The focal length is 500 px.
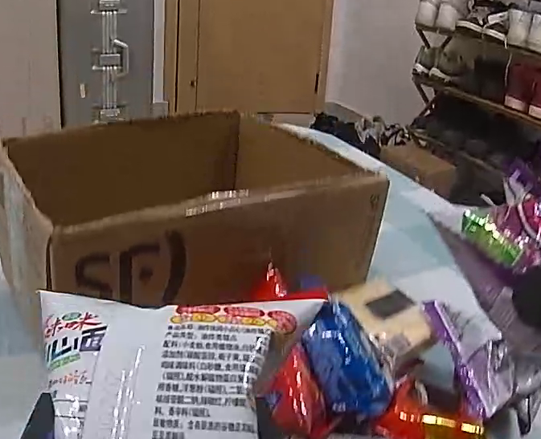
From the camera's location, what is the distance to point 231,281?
29.3 cm

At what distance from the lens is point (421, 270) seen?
48.4 cm

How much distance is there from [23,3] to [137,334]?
186.6 centimetres

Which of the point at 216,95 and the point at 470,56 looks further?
the point at 216,95

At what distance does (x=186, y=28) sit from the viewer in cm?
254.6

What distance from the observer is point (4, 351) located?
0.965 ft

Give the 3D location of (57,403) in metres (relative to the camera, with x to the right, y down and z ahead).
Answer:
(-0.047, 0.042, 0.099)

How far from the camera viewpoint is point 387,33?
270.6 cm

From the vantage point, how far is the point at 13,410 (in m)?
0.252

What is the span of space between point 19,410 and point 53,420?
201mm

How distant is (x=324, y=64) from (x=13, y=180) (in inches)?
120.68

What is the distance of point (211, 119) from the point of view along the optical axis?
437 mm

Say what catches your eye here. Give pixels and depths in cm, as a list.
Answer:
- white snack bag (160, 420): 9.9 cm
- shoe rack (497, 35): 167.7 cm
- open cardboard box (216, 248): 27.5 cm

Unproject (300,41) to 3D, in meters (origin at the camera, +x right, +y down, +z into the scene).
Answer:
(0.223, -1.105, 2.956)

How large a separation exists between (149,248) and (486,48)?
208.1 centimetres

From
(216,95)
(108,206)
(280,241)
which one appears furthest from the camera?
(216,95)

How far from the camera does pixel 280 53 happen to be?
9.564 ft

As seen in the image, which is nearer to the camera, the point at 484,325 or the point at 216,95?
the point at 484,325
